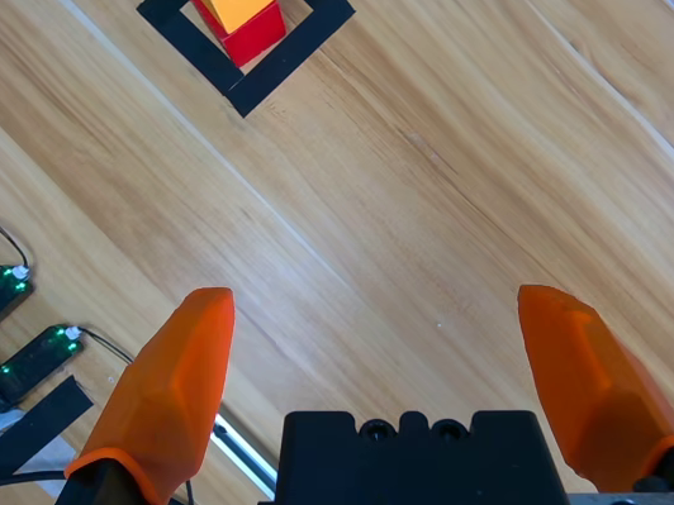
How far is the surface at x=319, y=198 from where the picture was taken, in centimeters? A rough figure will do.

33

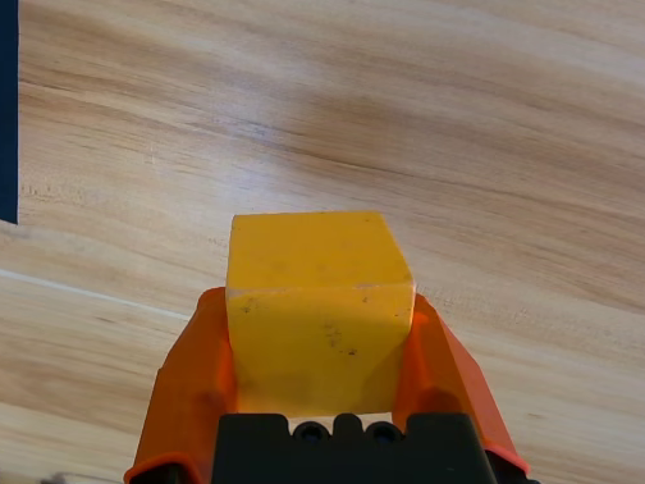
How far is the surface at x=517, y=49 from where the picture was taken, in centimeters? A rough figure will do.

20

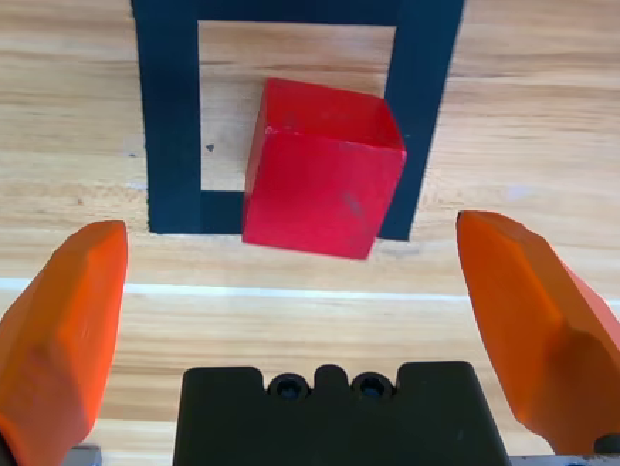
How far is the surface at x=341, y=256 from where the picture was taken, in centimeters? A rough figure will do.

18

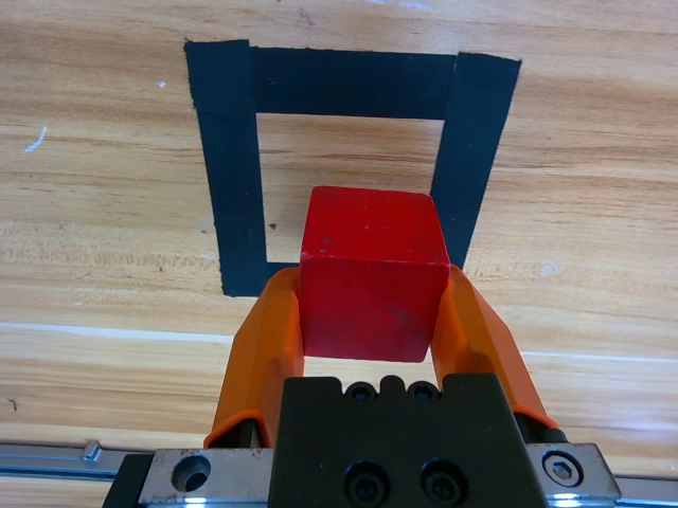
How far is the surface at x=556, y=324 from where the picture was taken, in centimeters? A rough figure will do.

19

